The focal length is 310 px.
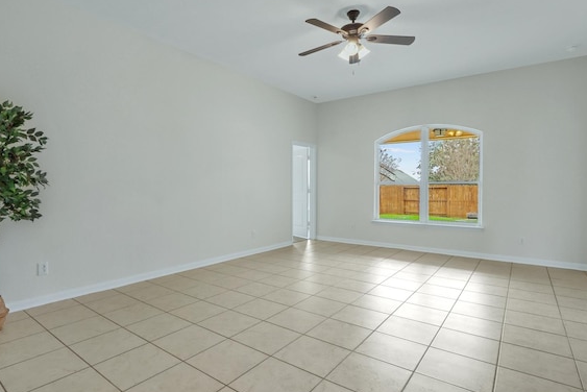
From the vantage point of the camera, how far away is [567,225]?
4720 mm

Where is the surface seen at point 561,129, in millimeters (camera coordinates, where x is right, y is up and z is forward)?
(3880, 964, 4724)

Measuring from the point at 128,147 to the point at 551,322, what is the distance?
464cm

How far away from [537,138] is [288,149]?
4.02 metres

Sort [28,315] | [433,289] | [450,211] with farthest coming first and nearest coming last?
[450,211] → [433,289] → [28,315]

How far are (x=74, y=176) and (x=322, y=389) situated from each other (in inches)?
124

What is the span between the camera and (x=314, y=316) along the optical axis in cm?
292

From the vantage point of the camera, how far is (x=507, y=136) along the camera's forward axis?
200 inches

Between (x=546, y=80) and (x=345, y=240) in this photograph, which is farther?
(x=345, y=240)

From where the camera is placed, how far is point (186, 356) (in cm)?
220

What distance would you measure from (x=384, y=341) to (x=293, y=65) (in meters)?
3.97

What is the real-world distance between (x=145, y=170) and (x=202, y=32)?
1.83 metres

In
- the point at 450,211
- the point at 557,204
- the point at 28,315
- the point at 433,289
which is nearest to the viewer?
the point at 28,315

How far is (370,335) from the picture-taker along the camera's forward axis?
256 centimetres

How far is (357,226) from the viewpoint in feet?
21.5

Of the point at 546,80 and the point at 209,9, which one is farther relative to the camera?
the point at 546,80

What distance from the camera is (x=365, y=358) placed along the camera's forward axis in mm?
2223

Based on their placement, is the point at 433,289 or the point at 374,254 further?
the point at 374,254

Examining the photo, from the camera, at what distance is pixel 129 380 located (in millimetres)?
1910

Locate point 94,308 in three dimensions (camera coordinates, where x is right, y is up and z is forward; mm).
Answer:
(-1959, -1100, 3015)

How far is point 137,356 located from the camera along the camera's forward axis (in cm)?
218

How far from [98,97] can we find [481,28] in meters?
4.45

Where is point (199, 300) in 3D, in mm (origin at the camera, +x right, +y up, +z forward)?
(-989, -1097, 3267)
